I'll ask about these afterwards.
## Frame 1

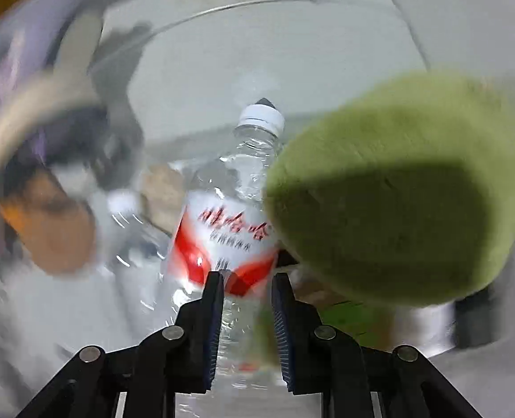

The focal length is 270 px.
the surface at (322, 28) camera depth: 26.2 cm.
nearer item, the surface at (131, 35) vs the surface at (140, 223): The surface at (140, 223).
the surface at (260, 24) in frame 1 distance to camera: 26.8 cm.
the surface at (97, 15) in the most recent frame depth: 21.4 cm.
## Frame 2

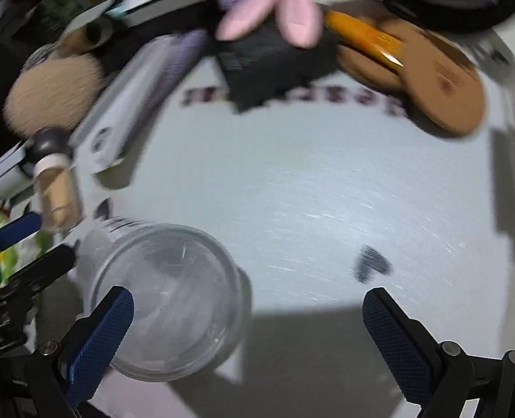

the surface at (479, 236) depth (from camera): 15.5 cm.
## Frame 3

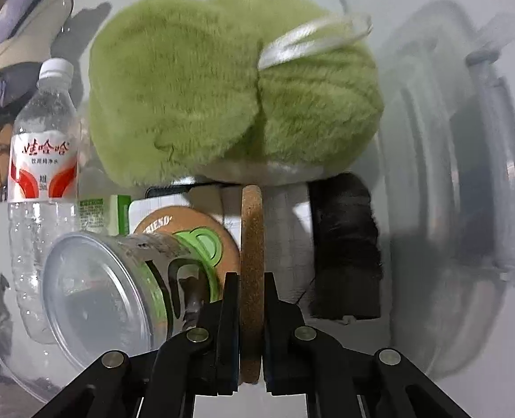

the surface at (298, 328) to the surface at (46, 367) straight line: 38.8 cm.
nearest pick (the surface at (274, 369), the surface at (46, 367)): The surface at (274, 369).
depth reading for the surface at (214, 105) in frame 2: 24.6 cm.
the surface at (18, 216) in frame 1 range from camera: 24.5 cm.
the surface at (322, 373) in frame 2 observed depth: 16.5 cm.
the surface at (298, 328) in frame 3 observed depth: 7.5 cm.
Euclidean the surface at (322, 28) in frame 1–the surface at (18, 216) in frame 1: 43.2 cm.
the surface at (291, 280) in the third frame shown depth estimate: 17.4 cm.
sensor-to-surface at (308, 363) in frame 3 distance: 6.6 cm.
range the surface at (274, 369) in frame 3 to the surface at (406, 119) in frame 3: 23.4 cm.
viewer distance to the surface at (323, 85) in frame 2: 21.9 cm.
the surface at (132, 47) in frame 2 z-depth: 27.3 cm.
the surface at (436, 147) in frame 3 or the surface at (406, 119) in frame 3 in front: The surface at (436, 147) in frame 3.
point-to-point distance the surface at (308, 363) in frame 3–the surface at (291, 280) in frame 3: 10.8 cm.
